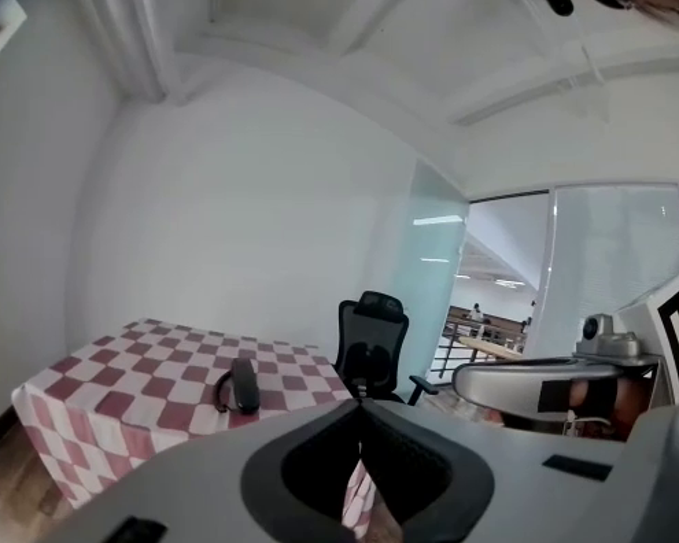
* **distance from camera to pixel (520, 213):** 1.71 metres
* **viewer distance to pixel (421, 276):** 1.83 metres
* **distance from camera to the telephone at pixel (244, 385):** 0.40 metres
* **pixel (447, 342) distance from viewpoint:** 2.64 metres
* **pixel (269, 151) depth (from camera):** 1.33 metres
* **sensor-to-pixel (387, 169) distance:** 1.69 metres
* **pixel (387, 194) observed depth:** 1.70 metres
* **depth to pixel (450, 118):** 2.14 metres
